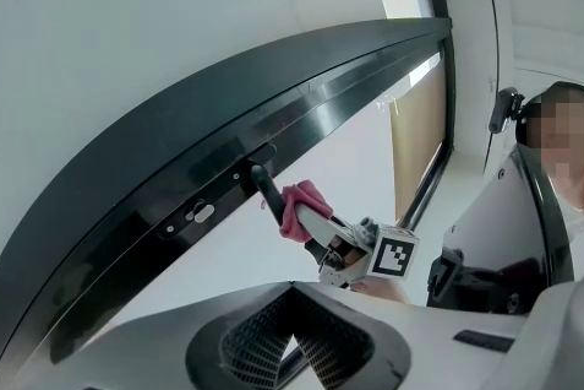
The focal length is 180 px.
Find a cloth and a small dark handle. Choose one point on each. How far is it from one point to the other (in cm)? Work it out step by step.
Cloth: at (294, 233), depth ~ 26.9 cm
Small dark handle: at (262, 180), depth ~ 25.3 cm
Difference across the image ~ 9.0 cm
Depth difference = 26.9 - 25.3 = 1.6 cm
Distance = sqrt(difference across the image**2 + depth difference**2) = sqrt(9.0**2 + 1.6**2) = 9.1 cm
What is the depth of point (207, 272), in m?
0.29
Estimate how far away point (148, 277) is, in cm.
21.4
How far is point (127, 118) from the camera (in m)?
0.14
